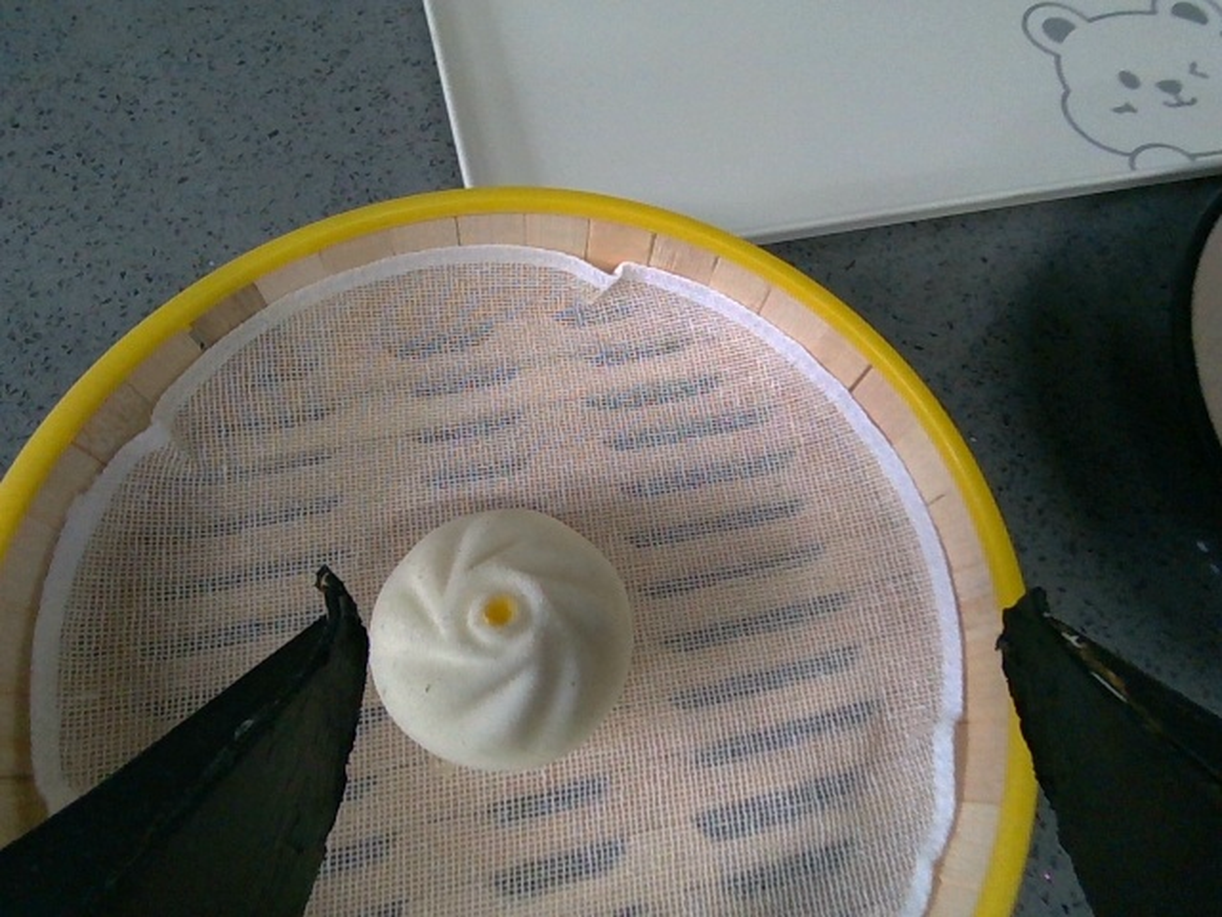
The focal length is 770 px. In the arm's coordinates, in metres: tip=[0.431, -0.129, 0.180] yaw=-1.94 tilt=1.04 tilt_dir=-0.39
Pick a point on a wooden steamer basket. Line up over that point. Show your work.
Wooden steamer basket: at (104, 411)
Going straight down, the gripper lands at: (626, 745)
Gap right in the picture ≈ -0.117 m
Gap up in the picture ≈ 0.060 m
Picture right, in the arm's axes = (cos(yaw), sin(yaw)) = (cos(-1.94), sin(-1.94)) = (-0.361, -0.933)
Picture up, in the arm's axes = (-sin(yaw), cos(yaw)) = (0.933, -0.361)
Move = gap right × picture right + gap up × picture up = -0.117 × (-0.361, -0.933) + 0.060 × (0.933, -0.361) = (0.098, 0.088) m
Target = tip + move = (0.431, -0.129) + (0.098, 0.088) = (0.529, -0.041) m
Length of the move = √(0.098² + 0.088²) = 0.132 m
Lined up before the move (within 0.02 m)? 0.132 ≥ 0.02, so no
